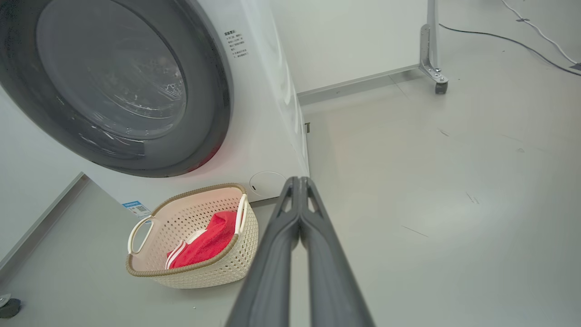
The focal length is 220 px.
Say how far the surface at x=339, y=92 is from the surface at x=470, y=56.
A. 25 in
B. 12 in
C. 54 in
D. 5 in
A
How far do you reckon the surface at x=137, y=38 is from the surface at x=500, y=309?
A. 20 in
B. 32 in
B
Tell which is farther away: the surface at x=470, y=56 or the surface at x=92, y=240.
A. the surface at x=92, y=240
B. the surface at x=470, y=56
B
